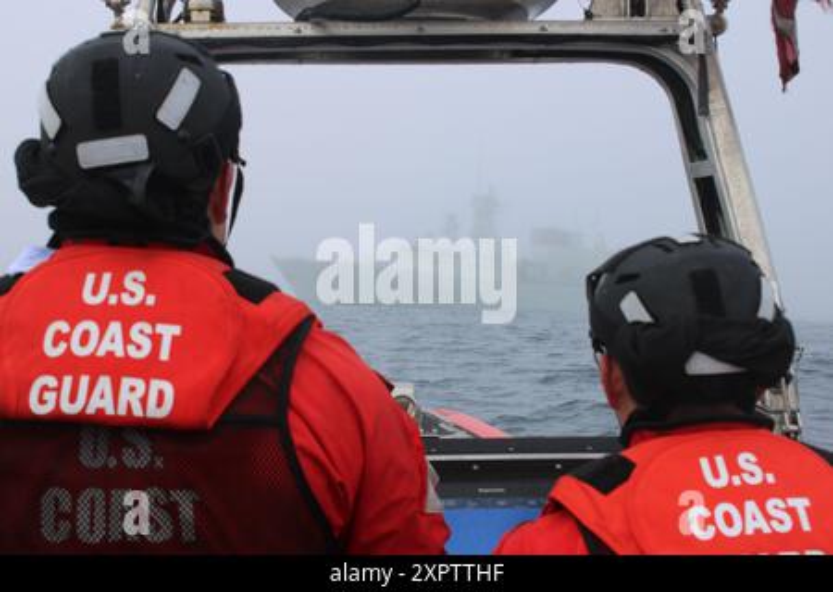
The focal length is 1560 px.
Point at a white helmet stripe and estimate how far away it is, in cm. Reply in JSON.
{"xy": [113, 152], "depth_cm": 181.5}
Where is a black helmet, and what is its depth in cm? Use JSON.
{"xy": [132, 139], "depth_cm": 181.3}
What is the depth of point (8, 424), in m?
1.76
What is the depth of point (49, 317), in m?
1.77
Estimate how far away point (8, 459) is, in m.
1.76
